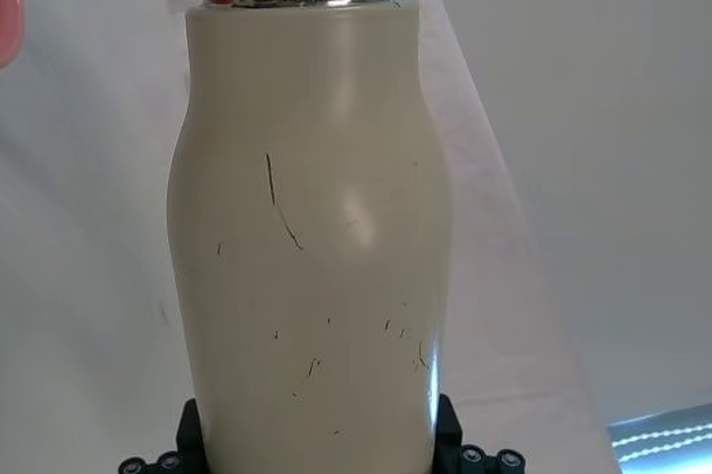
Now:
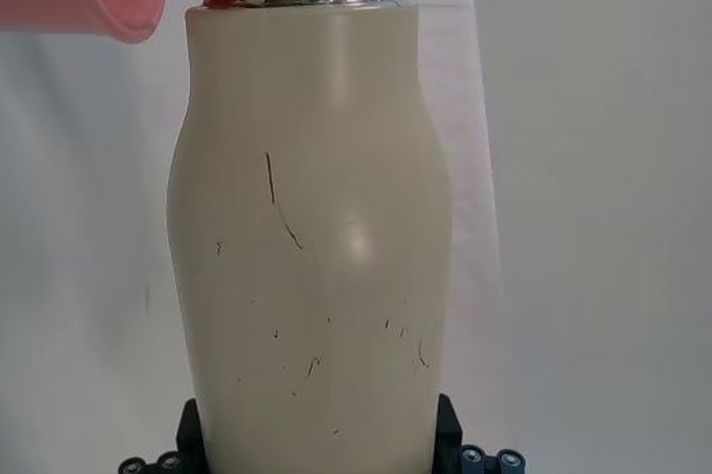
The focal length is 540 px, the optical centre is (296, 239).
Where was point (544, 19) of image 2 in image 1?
out of view
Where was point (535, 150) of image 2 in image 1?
[522, 64]
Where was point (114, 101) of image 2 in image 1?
[75, 138]
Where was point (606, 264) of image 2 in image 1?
[628, 156]
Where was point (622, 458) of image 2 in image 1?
[702, 346]
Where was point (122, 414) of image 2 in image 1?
[167, 426]
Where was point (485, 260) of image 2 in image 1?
[497, 187]
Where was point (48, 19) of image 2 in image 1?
out of view
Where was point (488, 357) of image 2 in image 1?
[526, 281]
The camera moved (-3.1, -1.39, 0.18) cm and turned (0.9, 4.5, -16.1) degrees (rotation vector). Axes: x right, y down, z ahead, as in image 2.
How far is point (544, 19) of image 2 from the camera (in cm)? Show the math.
In image 1: out of view, so can't triangulate
Depth ≈ 69.7 cm
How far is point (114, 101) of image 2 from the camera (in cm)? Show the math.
In image 1: (75, 138)
Lens distortion: small
Corrected for the turn = (75, 138) rotated by (-0.9, -4.5, 16.1) degrees = (62, 78)
Shift in x = 62 − 114 = -52 px
Pixels from centre = 62 − 296 = -234 px
Depth = (focal length × move right − pixels from centre × move ahead) ÷ shift = (540 × (-3.1) − (-234) × 0.18) ÷ (-52) = (-1674 − (-42.12)) ÷ (-52) = -1631.88 ÷ (-52) = 31.4 cm
